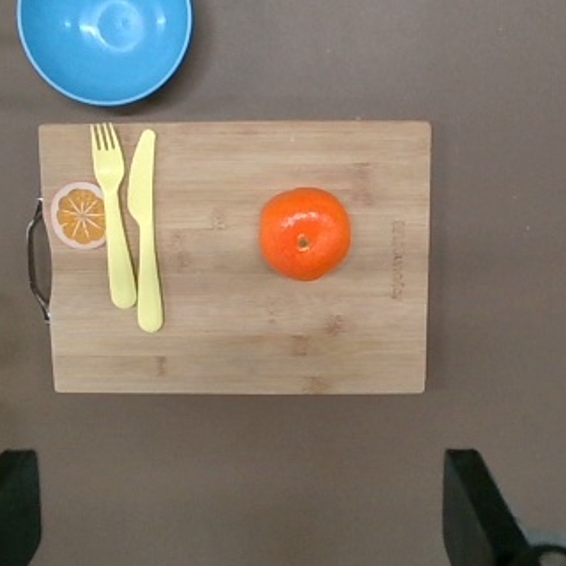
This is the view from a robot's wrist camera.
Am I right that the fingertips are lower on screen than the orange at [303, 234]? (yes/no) Yes.
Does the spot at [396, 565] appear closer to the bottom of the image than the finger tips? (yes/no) Yes.
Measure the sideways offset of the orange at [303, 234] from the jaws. Right: 0.9 in.
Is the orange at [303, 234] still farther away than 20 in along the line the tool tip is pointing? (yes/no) No.
